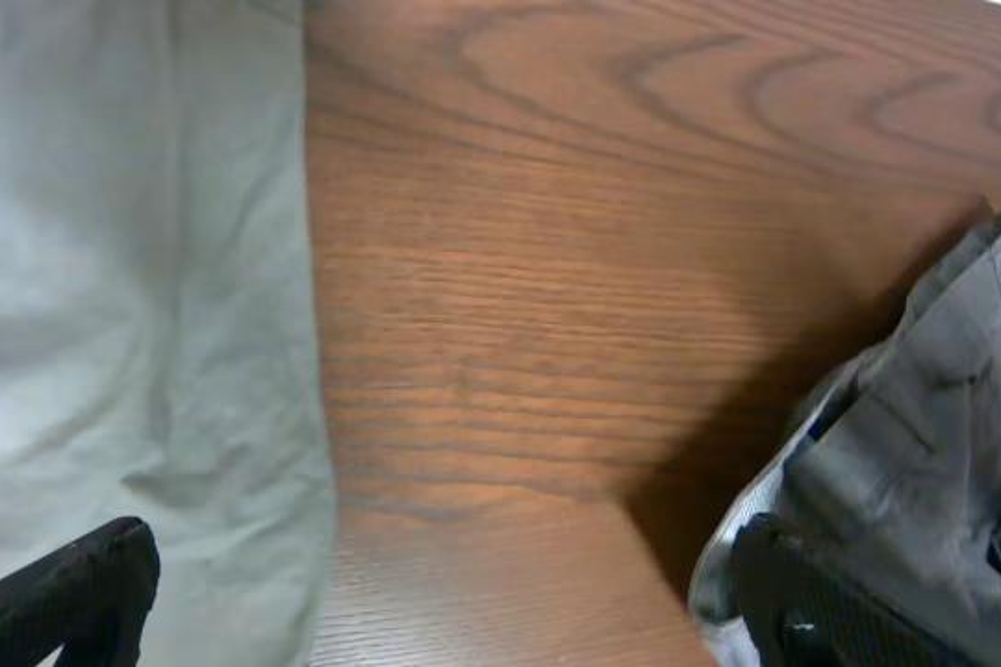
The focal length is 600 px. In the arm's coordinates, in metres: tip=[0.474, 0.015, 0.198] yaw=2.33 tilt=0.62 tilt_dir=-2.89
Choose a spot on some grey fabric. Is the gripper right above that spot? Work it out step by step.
Grey fabric: at (86, 364)
Going straight down, the gripper lands at: (309, 439)
Offset right in the picture ~ -0.085 m
Offset up in the picture ~ 0.031 m
Picture right, in the arm's axes = (cos(yaw), sin(yaw)) = (cos(2.33), sin(2.33)) = (-0.688, 0.725)
Picture up, in the arm's axes = (-sin(yaw), cos(yaw)) = (-0.725, -0.688)
Move = offset right * picture right + offset up * picture up = -0.085 * (-0.688, 0.725) + 0.031 * (-0.725, -0.688) = (0.036, -0.083) m
Goal = tip + move = (0.474, 0.015) + (0.036, -0.083) = (0.510, -0.068) m
Distance to move = sqrt(0.036**2 + (-0.083)**2) = 0.090 m
Lined up (within 0.02 m)? 0.090 >= 0.02, so no
